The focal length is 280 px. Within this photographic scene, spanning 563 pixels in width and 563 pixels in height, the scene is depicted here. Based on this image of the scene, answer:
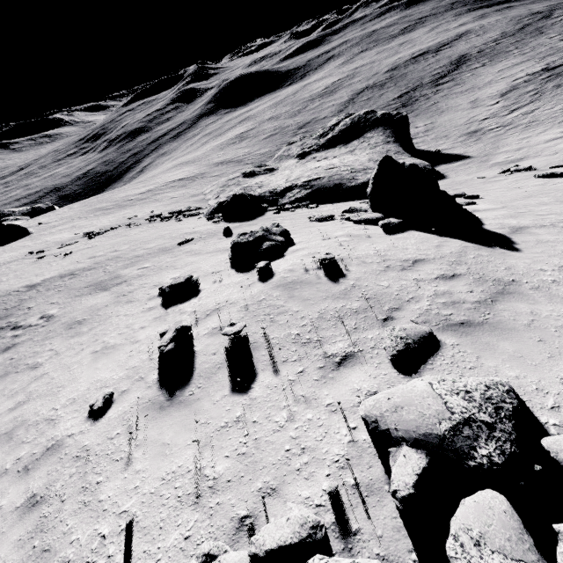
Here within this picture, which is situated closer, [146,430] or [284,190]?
[146,430]

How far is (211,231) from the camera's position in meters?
18.6

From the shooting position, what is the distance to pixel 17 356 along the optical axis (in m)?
10.2

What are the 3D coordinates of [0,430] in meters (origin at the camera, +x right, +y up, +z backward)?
(-6.74, -3.58, -6.75)

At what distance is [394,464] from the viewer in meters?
3.14

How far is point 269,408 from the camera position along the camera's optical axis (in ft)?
15.1

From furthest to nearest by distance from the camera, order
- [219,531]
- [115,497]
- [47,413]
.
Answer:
[47,413], [115,497], [219,531]

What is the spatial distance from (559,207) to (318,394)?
1303cm

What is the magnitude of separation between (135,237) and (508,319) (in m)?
23.7

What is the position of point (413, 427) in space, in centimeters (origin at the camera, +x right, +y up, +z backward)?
(156, -173, -332)

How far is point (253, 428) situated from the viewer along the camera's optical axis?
14.2ft

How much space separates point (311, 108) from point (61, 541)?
80.0 meters

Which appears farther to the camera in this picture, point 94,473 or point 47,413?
point 47,413

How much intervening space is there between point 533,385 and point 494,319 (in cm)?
156

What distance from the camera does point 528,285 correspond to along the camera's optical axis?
6262 mm

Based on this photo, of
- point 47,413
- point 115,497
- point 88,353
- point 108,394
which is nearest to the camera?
point 115,497

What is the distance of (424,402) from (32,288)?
68.3ft

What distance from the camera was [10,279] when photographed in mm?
19203

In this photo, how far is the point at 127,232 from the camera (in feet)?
84.0

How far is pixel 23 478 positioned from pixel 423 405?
691 cm

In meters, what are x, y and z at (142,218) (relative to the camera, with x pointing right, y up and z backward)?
(-15.41, 7.00, -31.31)

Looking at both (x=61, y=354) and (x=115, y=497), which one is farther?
(x=61, y=354)

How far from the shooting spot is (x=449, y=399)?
11.8 ft
